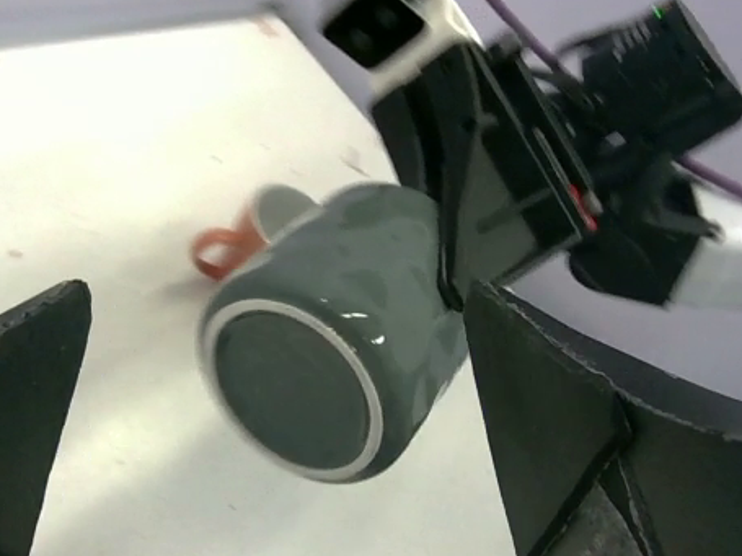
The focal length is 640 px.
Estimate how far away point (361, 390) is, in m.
0.196
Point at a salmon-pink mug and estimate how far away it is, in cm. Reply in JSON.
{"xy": [276, 207], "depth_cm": 56.7}
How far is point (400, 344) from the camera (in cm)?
19.9
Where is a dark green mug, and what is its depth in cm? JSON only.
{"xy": [331, 339], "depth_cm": 19.4}
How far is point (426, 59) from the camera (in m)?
0.282
